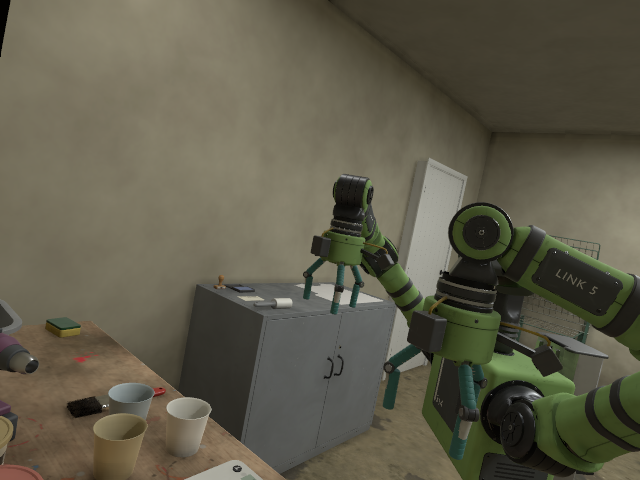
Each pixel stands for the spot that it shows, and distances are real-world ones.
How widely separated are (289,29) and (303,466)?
2.480 meters

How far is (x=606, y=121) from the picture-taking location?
379.8cm

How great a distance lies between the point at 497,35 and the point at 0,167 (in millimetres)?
2726

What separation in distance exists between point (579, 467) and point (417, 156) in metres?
3.389

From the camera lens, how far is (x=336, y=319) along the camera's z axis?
232.7 centimetres

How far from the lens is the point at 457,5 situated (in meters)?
2.361

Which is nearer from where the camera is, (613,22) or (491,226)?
(491,226)

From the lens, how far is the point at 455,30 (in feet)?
8.703

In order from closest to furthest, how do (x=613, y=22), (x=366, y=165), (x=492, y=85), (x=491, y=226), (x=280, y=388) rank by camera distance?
(x=491, y=226), (x=280, y=388), (x=613, y=22), (x=366, y=165), (x=492, y=85)

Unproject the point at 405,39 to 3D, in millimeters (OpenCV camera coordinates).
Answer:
(598, -1403, 2917)

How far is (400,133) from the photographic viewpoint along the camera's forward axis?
11.386ft

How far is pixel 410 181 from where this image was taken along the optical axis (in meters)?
3.739

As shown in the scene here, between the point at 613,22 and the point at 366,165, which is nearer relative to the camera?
the point at 613,22

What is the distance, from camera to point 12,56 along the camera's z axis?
1499 mm

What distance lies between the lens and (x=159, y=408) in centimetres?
100.2

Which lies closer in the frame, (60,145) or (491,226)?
(491,226)

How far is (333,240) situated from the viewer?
30.81 inches

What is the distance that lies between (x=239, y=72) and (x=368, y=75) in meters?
1.158

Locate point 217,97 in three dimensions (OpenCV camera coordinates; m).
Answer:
(-0.527, -0.732, 2.143)

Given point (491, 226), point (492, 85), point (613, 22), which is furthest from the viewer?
point (492, 85)

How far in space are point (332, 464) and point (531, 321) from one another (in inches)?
121.09

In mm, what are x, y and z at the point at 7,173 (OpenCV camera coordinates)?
(-1164, -248, 1553)

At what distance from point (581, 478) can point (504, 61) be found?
289.1 centimetres
